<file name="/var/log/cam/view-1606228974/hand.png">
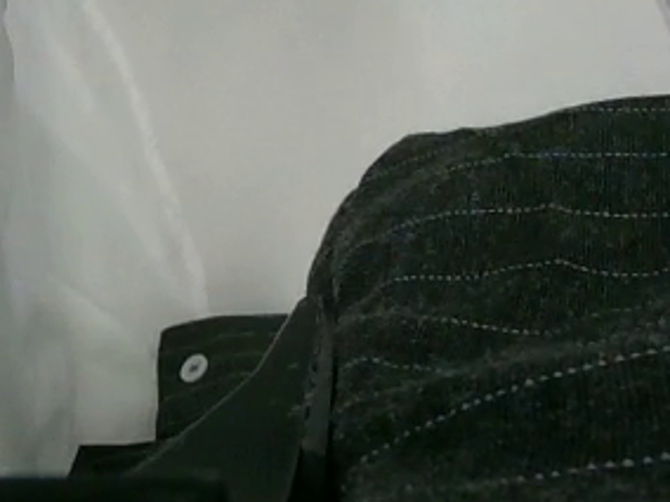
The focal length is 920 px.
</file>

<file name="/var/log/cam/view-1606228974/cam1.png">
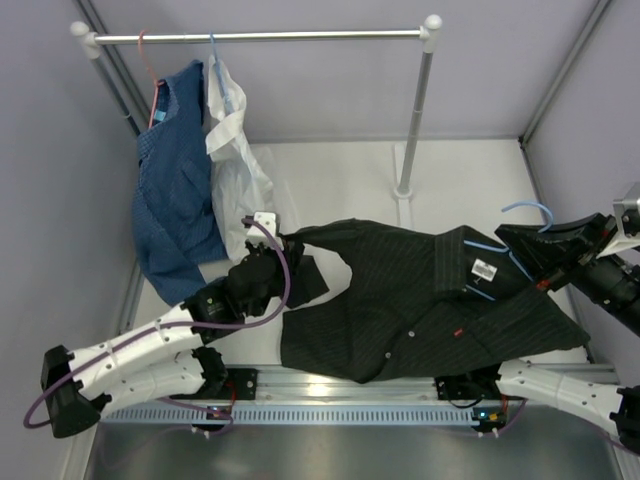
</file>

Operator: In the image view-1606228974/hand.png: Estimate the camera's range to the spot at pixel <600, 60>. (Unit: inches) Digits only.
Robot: 18.3
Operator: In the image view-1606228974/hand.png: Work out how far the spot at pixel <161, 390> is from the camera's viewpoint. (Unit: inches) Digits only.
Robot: 13.2
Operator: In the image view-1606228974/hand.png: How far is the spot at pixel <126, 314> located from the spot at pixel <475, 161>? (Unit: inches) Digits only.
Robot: 9.9
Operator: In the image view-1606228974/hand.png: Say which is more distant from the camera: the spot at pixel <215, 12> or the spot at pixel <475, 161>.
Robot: spot at pixel <215, 12>
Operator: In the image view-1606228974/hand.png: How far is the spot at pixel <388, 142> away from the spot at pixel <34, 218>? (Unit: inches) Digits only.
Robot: 6.3
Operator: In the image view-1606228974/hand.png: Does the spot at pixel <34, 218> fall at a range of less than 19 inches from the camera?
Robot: yes
